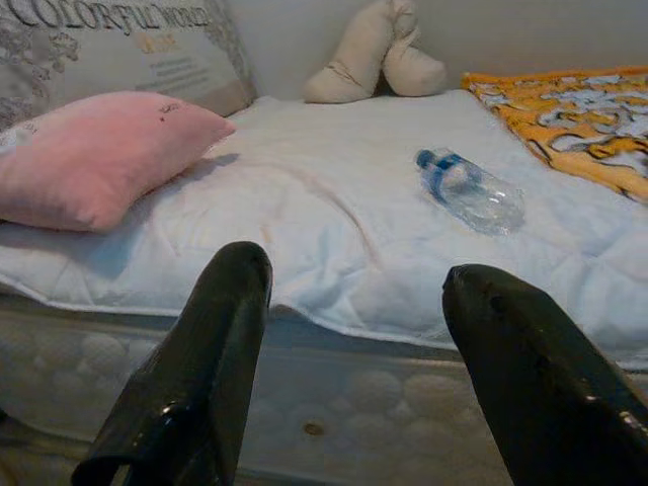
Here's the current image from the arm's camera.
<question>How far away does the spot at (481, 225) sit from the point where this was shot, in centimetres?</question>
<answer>50.0</answer>
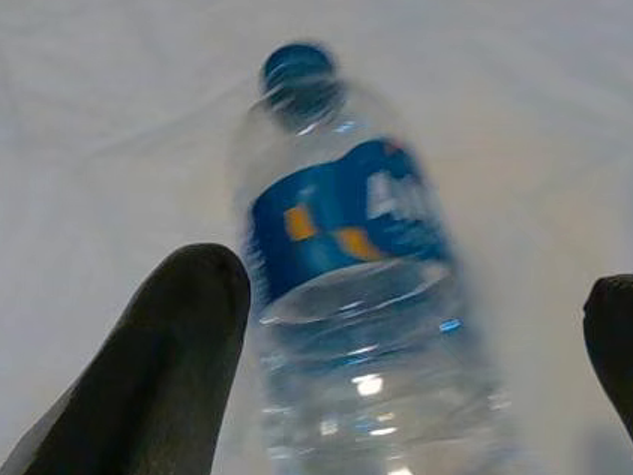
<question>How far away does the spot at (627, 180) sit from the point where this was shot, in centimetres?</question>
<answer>21.1</answer>
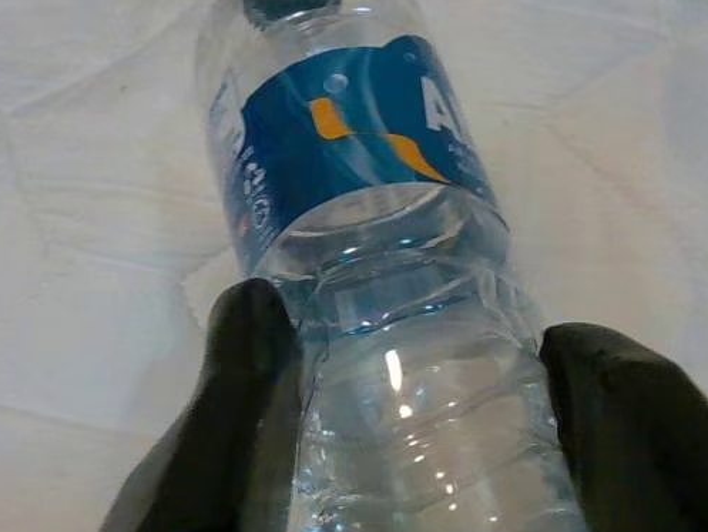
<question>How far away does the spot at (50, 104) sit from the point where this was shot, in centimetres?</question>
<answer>19.5</answer>
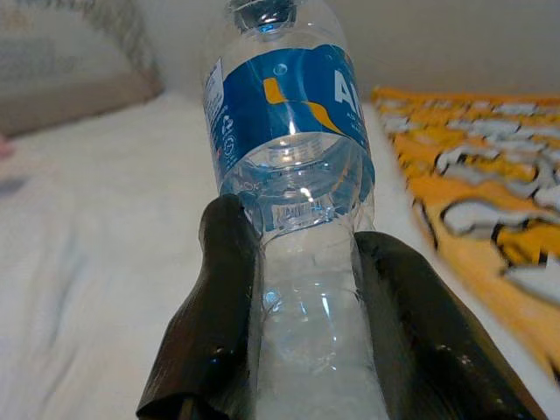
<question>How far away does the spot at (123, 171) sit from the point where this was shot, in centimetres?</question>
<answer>58.6</answer>
